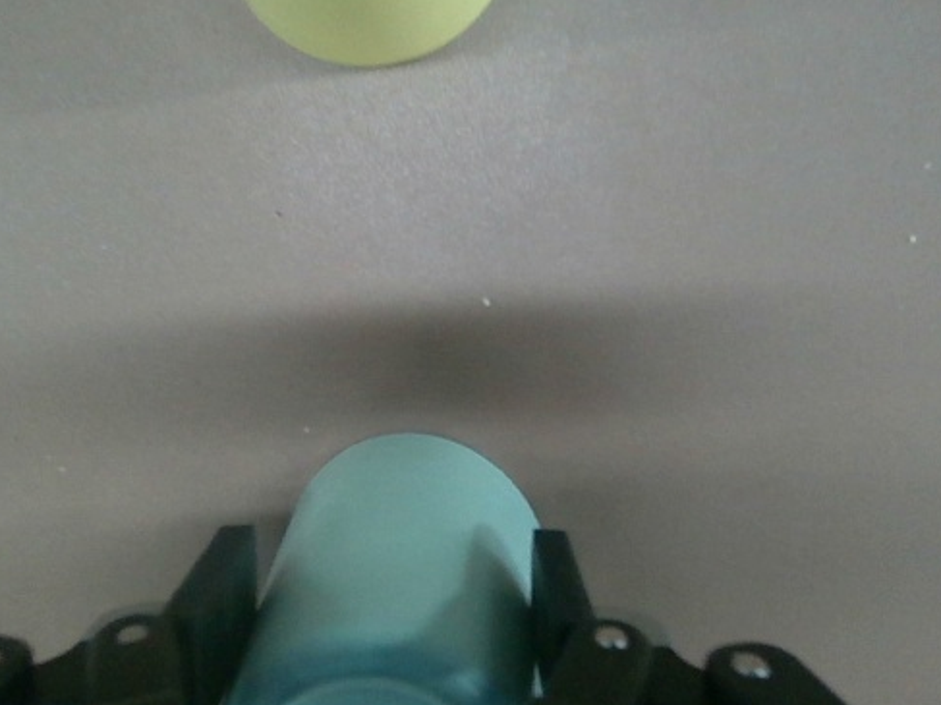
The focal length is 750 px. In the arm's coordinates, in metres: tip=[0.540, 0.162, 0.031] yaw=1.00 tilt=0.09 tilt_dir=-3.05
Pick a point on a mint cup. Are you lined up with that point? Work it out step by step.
Mint cup: at (393, 640)
Where the gripper would land: (398, 568)
Error right in the picture ~ 0.004 m
Error up in the picture ~ 0.006 m, ignoring height (the point only appears below the landing spot because of the viewpoint)
Picture right, in the arm's axes = (cos(yaw), sin(yaw)) = (cos(1.00), sin(1.00)) = (0.540, 0.841)
Picture up, in the arm's axes = (-sin(yaw), cos(yaw)) = (-0.841, 0.540)
Move = error right * picture right + error up * picture up = 0.004 * (0.540, 0.841) + 0.006 * (-0.841, 0.540) = (-0.003, 0.007) m
Target = tip + move = (0.540, 0.162) + (-0.003, 0.007) = (0.537, 0.169) m
Distance to move = sqrt((-0.003)**2 + 0.007**2) = 0.008 m
Lined up (within 0.02 m)? 0.008 < 0.02, so yes
